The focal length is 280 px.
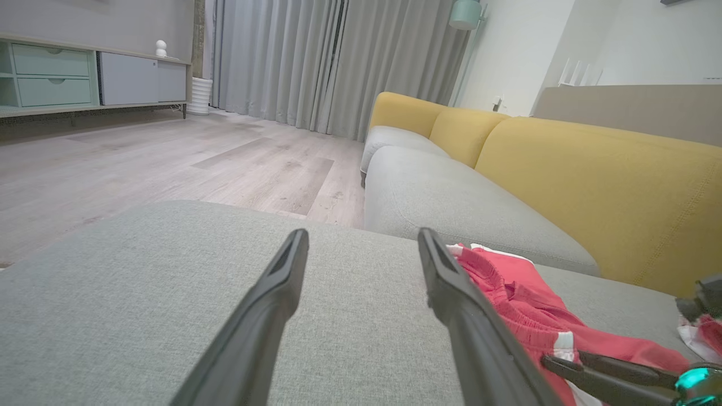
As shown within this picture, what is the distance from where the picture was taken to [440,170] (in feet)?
3.587

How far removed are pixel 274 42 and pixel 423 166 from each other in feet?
10.103

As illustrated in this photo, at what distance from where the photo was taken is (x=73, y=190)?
1020 millimetres

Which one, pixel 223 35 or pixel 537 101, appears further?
pixel 223 35

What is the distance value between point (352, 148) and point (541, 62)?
1852 millimetres

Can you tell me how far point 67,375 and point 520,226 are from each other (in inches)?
32.38

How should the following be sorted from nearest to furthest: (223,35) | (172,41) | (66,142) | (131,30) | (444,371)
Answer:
(444,371)
(66,142)
(131,30)
(172,41)
(223,35)

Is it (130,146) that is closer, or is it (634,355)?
(634,355)

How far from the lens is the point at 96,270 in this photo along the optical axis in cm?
24.9

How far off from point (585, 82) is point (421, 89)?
2066 millimetres

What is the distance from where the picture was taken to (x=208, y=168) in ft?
5.064

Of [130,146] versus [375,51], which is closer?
[130,146]

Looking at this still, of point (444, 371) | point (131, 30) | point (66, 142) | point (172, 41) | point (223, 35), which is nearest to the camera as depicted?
point (444, 371)

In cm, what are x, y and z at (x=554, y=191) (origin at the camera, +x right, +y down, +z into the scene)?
(68.5, -8.7, 96.2)

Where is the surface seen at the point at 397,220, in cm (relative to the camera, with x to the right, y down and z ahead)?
(8.9, 1.2, 66.9)

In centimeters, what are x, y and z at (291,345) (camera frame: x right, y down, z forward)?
(-5.5, 10.2, 21.6)

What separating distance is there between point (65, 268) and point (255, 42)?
12.445 ft

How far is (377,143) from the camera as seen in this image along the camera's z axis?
70.11 inches

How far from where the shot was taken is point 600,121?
1218 millimetres

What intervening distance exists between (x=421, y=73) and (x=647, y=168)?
3.157 metres

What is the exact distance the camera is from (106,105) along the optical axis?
65.42 inches

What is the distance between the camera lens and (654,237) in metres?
0.620

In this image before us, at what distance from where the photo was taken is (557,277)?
44.4cm
